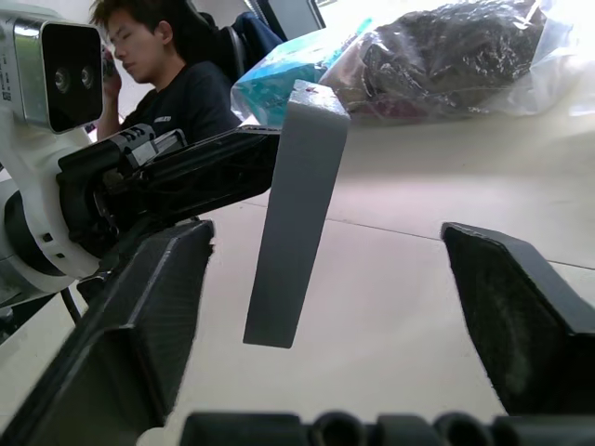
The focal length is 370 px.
Question: depth from camera for the surface at (361,214)
[1] 5.7 inches
[2] 3.6 inches
[3] 14.3 inches
[4] 9.0 inches
Answer: 3

Question: distance from camera to the surface at (33,48)?
[1] 1.8 inches
[2] 4.8 inches
[3] 1.1 inches
[4] 2.9 inches
Answer: 2

Question: I'm wondering how far the surface at (455,22) is from the surface at (145,128).
[1] 23.1 inches
[2] 12.4 inches
Answer: 2

Question: Okay, the surface at (124,388) versus the surface at (27,47): which one's closer to the camera?
[1] the surface at (124,388)
[2] the surface at (27,47)
Answer: 1

Question: I'm wondering how far the surface at (27,47) is from the surface at (338,146).
[1] 4.6 inches
[2] 6.8 inches
[3] 10.2 inches
Answer: 1

Question: Compared with the surface at (145,128), is the surface at (338,146) closer to the camera?
[1] No
[2] Yes
Answer: 2

